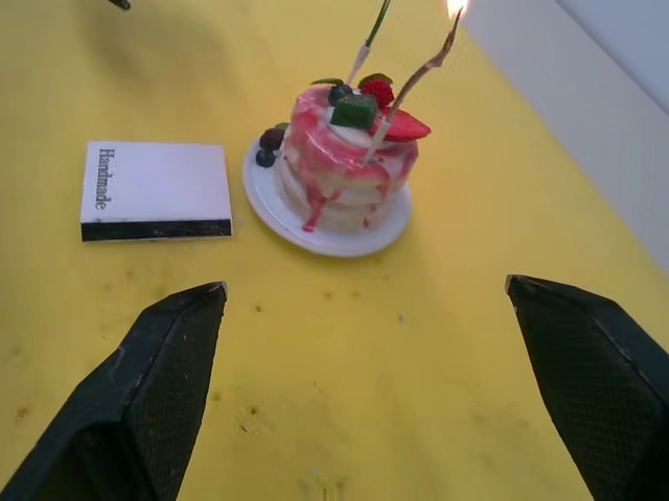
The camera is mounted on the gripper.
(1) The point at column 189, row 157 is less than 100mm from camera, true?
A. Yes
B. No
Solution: B
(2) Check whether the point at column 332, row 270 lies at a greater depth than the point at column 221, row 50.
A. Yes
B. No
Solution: B
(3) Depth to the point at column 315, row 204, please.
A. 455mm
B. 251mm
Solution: B
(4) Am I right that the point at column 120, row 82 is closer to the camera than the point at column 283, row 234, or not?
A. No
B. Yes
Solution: A
